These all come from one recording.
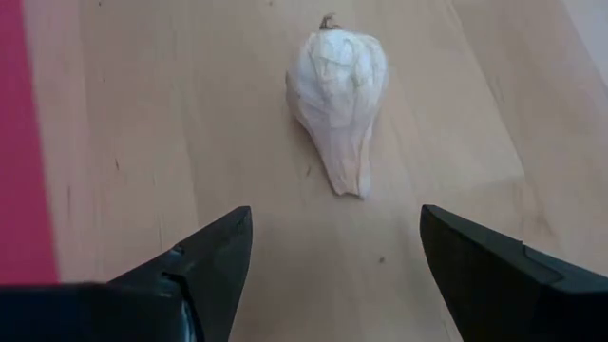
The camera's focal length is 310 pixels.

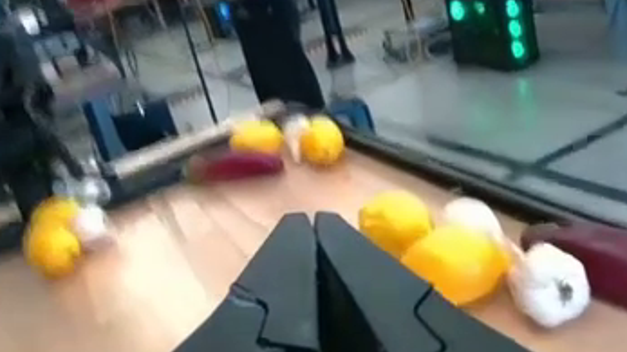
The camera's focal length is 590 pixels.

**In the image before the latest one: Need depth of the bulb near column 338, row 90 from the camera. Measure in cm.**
around 10.8 centimetres

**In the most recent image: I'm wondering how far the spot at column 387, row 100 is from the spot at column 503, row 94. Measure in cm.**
around 67.2 centimetres

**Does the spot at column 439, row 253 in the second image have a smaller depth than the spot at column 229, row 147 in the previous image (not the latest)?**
no

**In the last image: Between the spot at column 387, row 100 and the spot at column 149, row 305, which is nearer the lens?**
the spot at column 149, row 305

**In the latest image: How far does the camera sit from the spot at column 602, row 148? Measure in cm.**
around 243.8 centimetres

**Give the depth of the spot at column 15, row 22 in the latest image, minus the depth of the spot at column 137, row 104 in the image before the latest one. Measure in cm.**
37.9 centimetres

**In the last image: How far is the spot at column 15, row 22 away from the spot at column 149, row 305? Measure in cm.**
around 29.6 centimetres

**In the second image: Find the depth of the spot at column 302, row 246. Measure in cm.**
around 8.9 centimetres

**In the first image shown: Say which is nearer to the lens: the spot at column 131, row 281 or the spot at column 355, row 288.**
the spot at column 131, row 281

